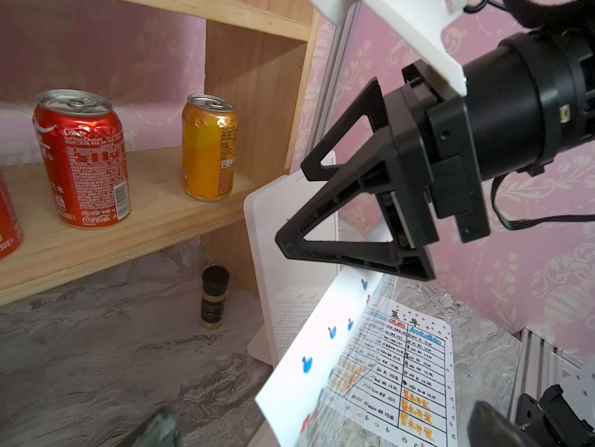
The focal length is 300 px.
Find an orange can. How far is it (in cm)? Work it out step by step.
Pixel: (210, 124)
Edges: (182, 148), (235, 148)
Size in pixels = 235 - 182 = 53 px
True size ≈ 6.3 cm
Depth = focal length · true size / size in pixels = 300 · 6.3 / 53 = 35.7 cm
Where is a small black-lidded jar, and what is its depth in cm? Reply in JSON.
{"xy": [217, 276], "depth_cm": 46.5}
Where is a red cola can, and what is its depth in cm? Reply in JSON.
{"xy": [75, 120], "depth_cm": 25.1}
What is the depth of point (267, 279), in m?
0.342
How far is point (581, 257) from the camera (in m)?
0.646
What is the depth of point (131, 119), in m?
0.489
